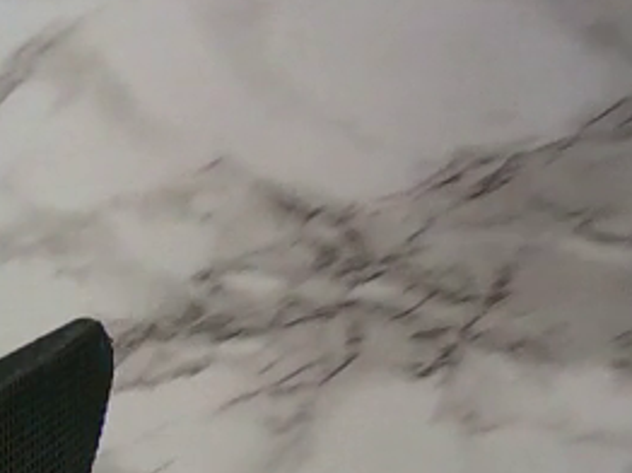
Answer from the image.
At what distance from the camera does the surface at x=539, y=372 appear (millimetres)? The surface at x=539, y=372 sits about 239 mm away.
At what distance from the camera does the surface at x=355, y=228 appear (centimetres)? The camera is 26.3 cm from the surface at x=355, y=228.
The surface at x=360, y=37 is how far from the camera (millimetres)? That's 276 mm.
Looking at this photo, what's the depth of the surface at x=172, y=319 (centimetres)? It's roughly 27.5 cm from the lens.
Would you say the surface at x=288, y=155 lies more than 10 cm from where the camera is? yep
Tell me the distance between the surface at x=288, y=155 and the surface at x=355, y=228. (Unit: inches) I'd say 1.2 in.
